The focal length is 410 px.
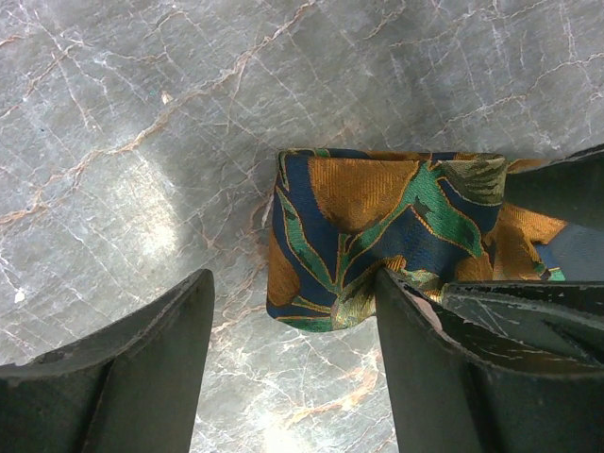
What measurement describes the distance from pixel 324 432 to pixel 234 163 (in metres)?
0.145

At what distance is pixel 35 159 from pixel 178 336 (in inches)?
4.35

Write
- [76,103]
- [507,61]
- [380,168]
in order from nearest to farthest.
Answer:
[380,168], [76,103], [507,61]

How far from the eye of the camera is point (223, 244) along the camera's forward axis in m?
0.181

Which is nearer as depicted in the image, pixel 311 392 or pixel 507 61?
pixel 507 61

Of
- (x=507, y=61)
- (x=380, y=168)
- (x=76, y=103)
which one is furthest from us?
(x=507, y=61)

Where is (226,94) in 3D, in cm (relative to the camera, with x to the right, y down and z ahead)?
(-3.1, -5.4, 16.7)

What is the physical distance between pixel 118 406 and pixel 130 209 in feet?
0.384

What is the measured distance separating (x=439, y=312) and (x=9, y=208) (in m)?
0.169

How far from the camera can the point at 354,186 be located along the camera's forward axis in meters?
0.126

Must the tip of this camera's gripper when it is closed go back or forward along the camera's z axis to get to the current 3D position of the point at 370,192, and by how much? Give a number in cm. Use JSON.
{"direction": "back", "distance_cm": 2.2}

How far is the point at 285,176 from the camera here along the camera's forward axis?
137mm

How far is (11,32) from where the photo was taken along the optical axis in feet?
0.495

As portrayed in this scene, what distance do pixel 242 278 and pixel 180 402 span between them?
0.084 meters

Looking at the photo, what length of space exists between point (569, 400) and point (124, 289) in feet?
0.564

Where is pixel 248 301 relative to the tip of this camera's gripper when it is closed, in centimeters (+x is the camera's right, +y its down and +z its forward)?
(-2.1, 1.6, 4.0)

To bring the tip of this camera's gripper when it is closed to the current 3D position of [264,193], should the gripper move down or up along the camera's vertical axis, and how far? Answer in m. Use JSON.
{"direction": "up", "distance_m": 0.033}

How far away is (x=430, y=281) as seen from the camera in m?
0.143

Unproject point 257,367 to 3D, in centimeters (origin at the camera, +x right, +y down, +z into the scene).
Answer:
(-2.2, 6.8, 19.7)

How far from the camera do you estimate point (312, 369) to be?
0.202 metres

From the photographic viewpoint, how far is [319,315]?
0.144 meters

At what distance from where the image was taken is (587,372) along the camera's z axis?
58 millimetres

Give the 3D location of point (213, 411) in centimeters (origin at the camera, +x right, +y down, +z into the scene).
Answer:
(-4.3, 9.1, 19.9)

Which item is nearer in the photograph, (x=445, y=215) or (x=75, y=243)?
(x=445, y=215)

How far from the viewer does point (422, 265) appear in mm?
139

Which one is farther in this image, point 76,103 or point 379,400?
point 379,400

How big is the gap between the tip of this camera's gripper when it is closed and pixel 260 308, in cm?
4.8
